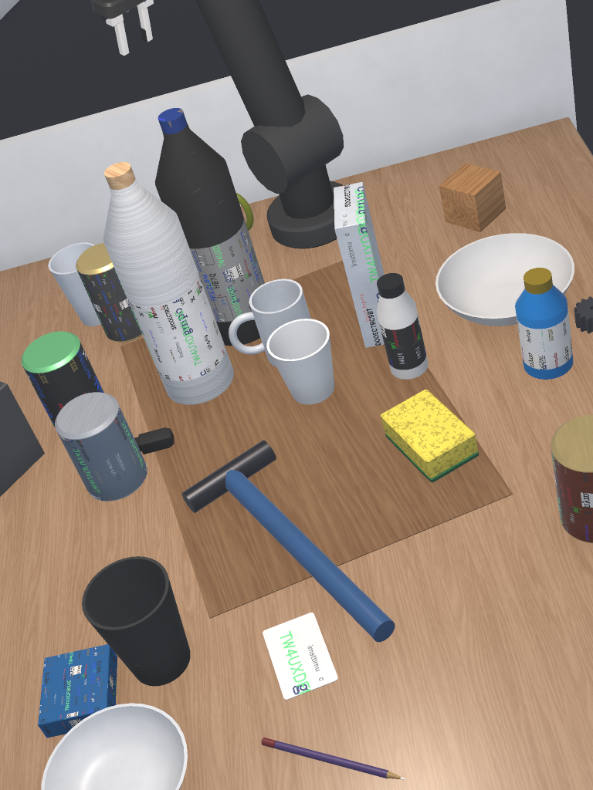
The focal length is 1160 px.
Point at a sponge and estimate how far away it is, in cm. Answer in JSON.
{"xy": [429, 435], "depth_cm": 124.1}
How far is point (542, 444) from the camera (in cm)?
124.2
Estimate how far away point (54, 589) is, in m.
1.25
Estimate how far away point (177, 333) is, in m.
1.35
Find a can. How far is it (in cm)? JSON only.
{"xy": [59, 370], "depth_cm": 137.0}
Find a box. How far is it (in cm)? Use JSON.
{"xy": [359, 257], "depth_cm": 133.6}
